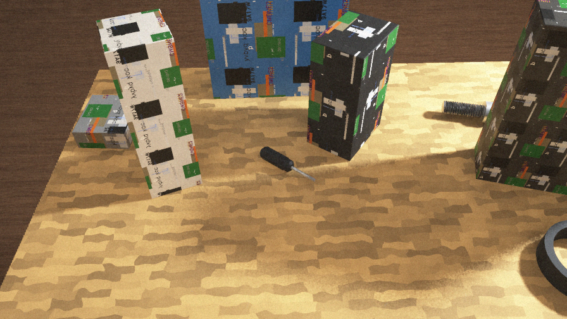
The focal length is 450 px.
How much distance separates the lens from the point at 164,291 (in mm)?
479

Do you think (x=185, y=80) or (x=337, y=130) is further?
(x=185, y=80)

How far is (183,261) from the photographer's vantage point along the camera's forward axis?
0.505 metres

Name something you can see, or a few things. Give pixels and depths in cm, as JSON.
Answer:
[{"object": "box", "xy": [152, 98], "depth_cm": 47.2}, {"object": "bolt", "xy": [467, 109], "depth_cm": 66.0}, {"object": "screwdriver", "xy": [281, 161], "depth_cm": 59.3}]

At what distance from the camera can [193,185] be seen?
22.92 inches

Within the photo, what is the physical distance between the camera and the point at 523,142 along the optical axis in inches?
20.92

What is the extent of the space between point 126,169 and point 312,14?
32.9 centimetres

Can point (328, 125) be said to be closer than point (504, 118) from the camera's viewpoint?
No

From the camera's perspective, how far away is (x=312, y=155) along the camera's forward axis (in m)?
0.623

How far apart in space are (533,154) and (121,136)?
52.8 cm

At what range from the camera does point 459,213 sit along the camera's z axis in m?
0.551

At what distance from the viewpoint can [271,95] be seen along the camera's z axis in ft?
2.341

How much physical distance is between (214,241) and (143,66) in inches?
8.30

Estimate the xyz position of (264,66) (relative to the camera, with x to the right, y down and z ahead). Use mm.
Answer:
(-28, -139, 675)

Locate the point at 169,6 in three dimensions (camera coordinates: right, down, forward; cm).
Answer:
(-65.1, -88.0, 258.4)

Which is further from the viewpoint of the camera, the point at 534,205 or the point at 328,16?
the point at 328,16

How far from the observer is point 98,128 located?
24.37 inches

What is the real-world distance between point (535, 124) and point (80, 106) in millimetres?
1848
